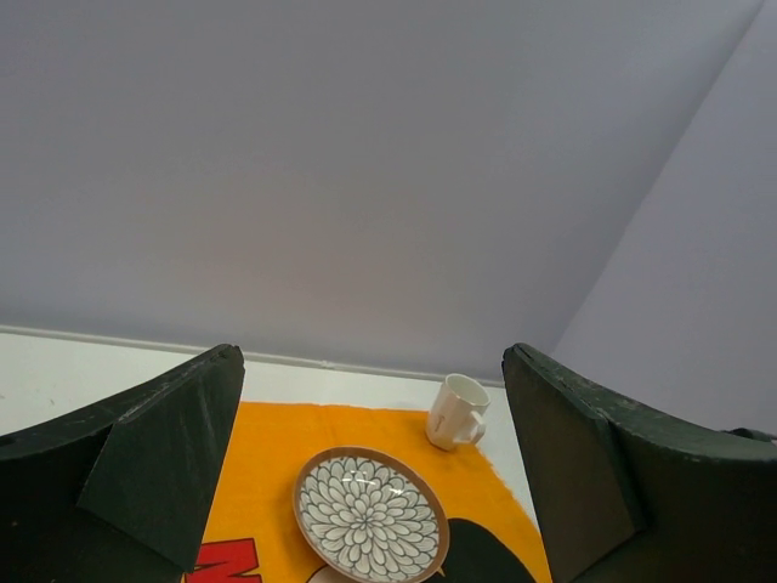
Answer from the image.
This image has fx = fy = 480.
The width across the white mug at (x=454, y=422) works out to 9.3 cm.
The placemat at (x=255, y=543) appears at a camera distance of 52.0 cm.
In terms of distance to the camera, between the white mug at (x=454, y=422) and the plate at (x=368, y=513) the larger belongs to the white mug.
